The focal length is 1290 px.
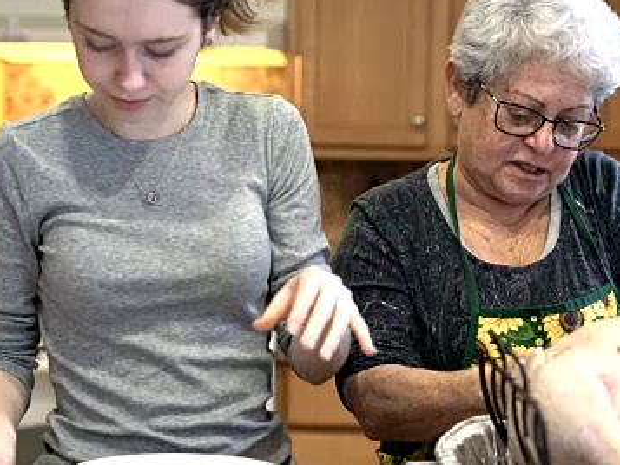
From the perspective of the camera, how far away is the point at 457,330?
1319mm

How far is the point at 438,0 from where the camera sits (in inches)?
131

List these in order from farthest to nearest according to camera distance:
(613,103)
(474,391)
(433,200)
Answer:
1. (613,103)
2. (433,200)
3. (474,391)

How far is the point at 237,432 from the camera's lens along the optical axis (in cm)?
121

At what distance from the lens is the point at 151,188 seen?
1237 mm

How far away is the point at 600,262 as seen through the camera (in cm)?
136

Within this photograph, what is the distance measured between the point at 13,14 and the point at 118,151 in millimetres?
2086

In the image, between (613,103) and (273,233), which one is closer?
(273,233)

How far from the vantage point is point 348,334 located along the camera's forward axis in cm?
114

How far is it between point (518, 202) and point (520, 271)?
8 cm

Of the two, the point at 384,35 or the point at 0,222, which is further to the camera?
the point at 384,35

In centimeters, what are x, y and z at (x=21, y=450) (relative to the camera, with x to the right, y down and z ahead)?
(-61, 46, 274)

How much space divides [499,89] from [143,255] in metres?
0.41

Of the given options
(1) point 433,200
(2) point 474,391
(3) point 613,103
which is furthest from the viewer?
(3) point 613,103

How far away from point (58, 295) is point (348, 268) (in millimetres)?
307

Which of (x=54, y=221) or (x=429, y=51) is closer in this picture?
(x=54, y=221)

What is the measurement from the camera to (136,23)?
1.11m

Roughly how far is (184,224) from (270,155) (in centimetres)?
11

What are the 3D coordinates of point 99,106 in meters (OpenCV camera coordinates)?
(-0.21, -0.12, 1.27)

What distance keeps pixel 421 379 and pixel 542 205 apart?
11.7 inches

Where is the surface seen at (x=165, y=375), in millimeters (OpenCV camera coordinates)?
(-134, 133, 1205)

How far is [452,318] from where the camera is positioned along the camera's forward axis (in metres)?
1.32

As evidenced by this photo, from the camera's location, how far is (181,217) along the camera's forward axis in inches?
48.4
